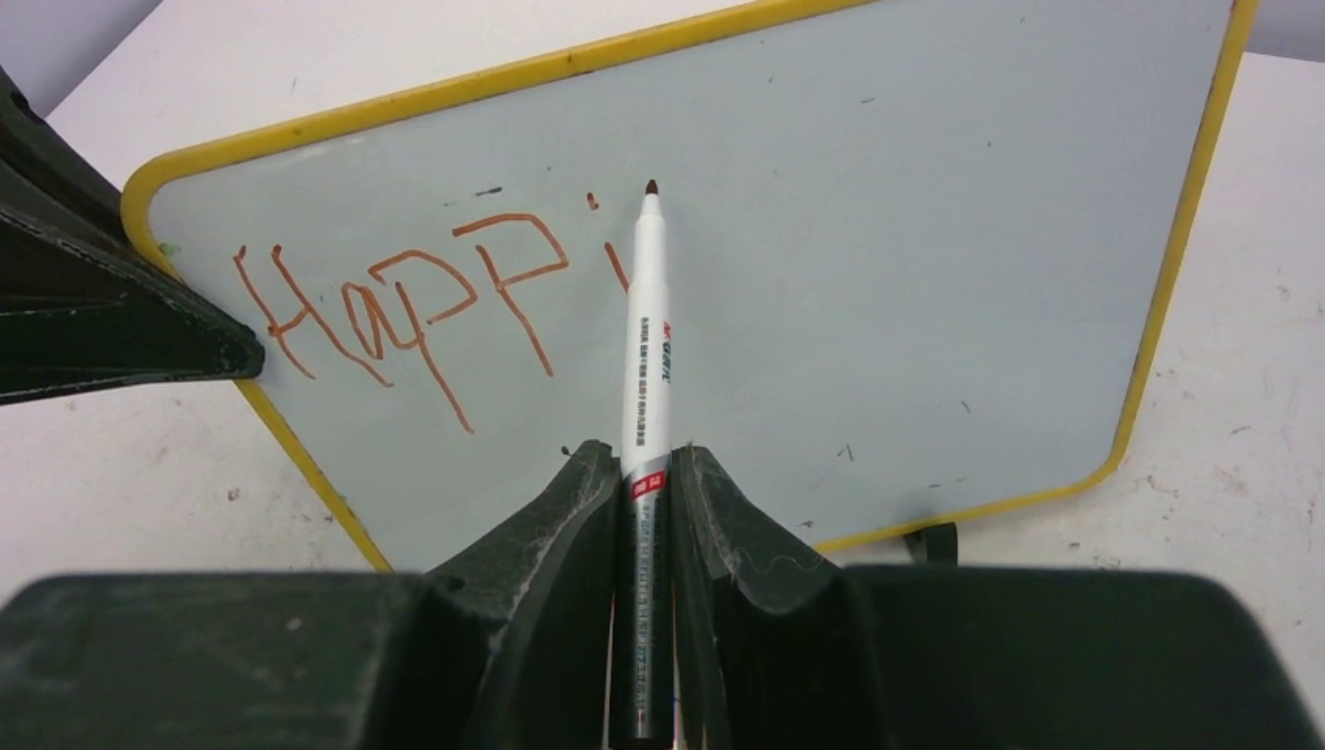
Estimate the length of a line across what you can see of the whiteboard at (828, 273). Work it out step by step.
Real size ≈ 29.0 cm
Edge pixels: (217, 303), (1178, 256)
Size in the image = √((1178 - 217)² + (303 - 256)²) = 962 px
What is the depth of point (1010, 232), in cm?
20.0
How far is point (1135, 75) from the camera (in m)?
0.178
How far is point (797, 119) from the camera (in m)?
0.175
